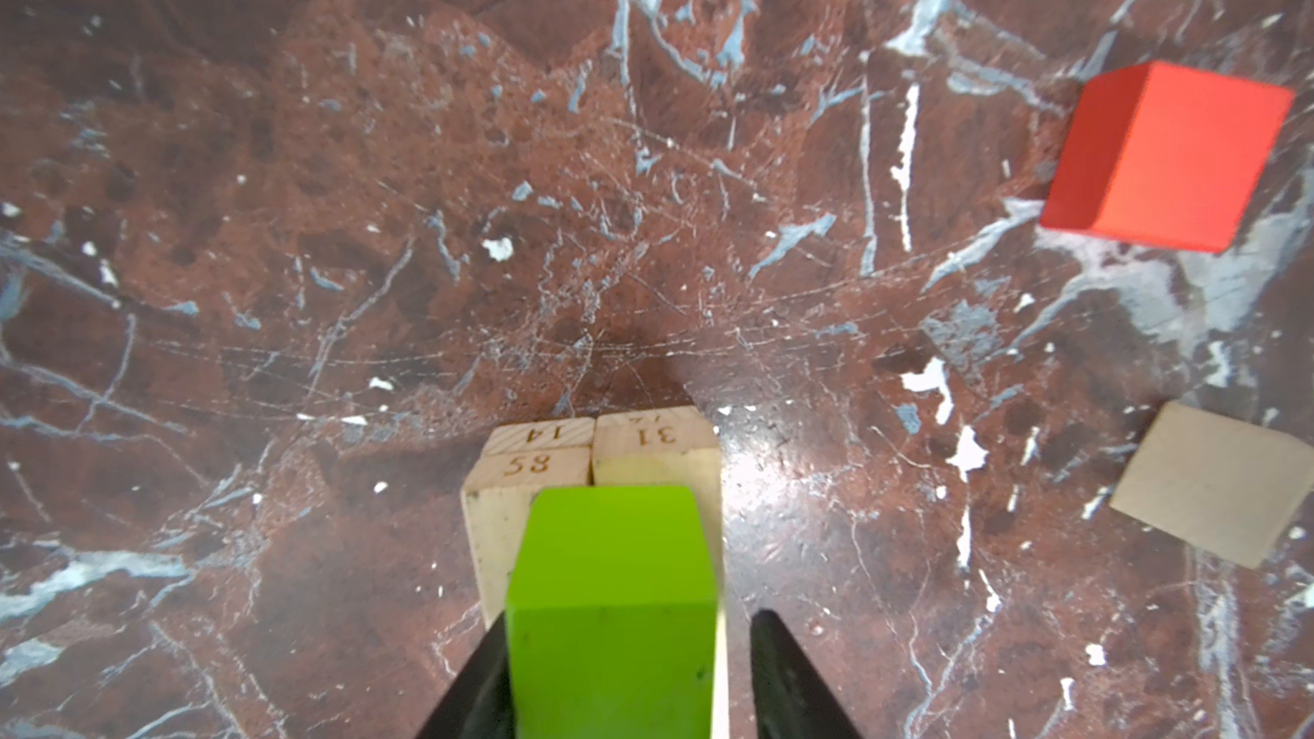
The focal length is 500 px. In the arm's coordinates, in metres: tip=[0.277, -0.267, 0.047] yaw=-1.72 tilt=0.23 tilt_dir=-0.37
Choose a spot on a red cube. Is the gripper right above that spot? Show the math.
Red cube: at (1173, 131)
Going straight down, the gripper lands at: (641, 646)
Gap right in the picture ≈ 0.105 m
Gap up in the picture ≈ 0.089 m
Picture right, in the arm's axes = (cos(yaw), sin(yaw)) = (cos(-1.72), sin(-1.72)) = (-0.149, -0.989)
Picture up, in the arm's axes = (-sin(yaw), cos(yaw)) = (0.989, -0.149)
Move = gap right × picture right + gap up × picture up = 0.105 × (-0.149, -0.989) + 0.089 × (0.989, -0.149) = (0.072, -0.117) m
New position = tip + move = (0.277, -0.267) + (0.072, -0.117) = (0.349, -0.384) m
Length of the move = √(0.072² + (-0.117)²) = 0.137 m
Lined up (within 0.02 m)? 0.137 ≥ 0.02, so no
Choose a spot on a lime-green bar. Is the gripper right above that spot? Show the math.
Lime-green bar: at (612, 598)
Going straight down, the gripper lands at: (641, 646)
Gap right in the picture ≈ -0.006 m
Gap up in the picture ≈ 0.025 m
Picture right, in the arm's axes = (cos(yaw), sin(yaw)) = (cos(-1.72), sin(-1.72)) = (-0.149, -0.989)
Picture up, in the arm's axes = (-sin(yaw), cos(yaw)) = (0.989, -0.149)
Move = gap right × picture right + gap up × picture up = -0.006 × (-0.149, -0.989) + 0.025 × (0.989, -0.149) = (0.026, 0.002) m
New position = tip + move = (0.277, -0.267) + (0.026, 0.002) = (0.303, -0.265) m
Length of the move = √(0.026² + 0.002²) = 0.026 m
Lined up (within 0.02 m)? 0.026 ≥ 0.02, so no
